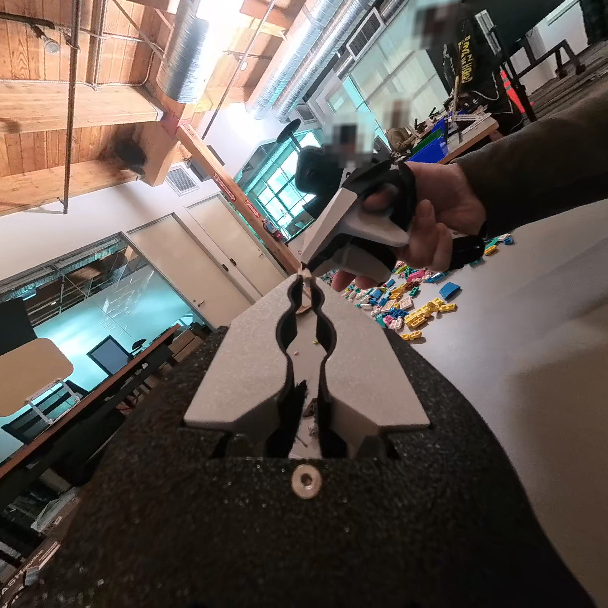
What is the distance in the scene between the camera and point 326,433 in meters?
0.26

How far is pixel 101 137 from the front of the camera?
137.56 inches

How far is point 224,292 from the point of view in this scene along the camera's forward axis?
4.67 m

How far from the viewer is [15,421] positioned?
174.5cm

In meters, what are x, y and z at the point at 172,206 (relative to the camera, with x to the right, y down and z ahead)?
(-2.305, -1.704, 4.479)

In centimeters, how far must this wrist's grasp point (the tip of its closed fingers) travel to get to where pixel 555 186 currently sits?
21.3

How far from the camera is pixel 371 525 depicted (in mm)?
44

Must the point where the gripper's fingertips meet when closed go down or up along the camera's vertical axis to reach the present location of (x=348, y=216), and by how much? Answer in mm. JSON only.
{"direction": "up", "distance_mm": 44}

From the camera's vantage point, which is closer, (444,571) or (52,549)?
(444,571)

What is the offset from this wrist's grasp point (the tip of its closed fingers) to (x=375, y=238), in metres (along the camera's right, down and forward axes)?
(0.047, -0.028, 0.017)

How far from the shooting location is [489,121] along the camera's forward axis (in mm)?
1444

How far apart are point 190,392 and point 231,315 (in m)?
4.70

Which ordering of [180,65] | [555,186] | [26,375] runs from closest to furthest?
[555,186], [26,375], [180,65]

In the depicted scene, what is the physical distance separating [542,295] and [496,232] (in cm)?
6.8

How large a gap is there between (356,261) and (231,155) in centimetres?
567.8

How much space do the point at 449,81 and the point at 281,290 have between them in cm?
321.8

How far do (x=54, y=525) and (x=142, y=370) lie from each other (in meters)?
2.15

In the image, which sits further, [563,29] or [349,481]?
[563,29]

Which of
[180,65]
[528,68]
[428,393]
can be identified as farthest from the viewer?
[528,68]

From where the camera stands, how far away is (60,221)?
3.32 metres

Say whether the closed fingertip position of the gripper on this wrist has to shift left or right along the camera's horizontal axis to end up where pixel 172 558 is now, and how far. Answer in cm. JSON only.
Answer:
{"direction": "left", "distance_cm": 2.1}

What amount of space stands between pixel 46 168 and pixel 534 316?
503.2 cm

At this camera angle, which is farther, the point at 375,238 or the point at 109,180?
the point at 109,180

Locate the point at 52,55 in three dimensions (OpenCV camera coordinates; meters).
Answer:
(-2.331, -2.296, 2.361)

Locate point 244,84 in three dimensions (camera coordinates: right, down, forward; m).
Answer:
(-1.115, -4.117, 4.789)

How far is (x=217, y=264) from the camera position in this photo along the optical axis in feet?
15.58

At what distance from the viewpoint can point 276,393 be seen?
0.233ft
